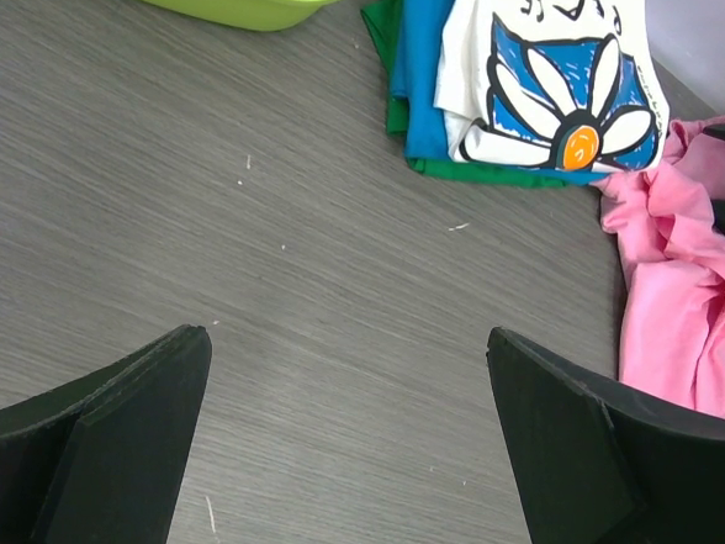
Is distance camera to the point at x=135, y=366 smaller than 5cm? Nope.
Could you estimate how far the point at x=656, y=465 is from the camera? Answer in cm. About 6.8cm.
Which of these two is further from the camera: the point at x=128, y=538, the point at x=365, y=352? The point at x=365, y=352 lies farther out.
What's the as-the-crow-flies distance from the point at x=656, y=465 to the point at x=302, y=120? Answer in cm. The distance is about 35.1cm.
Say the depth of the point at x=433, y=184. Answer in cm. About 41.9cm.
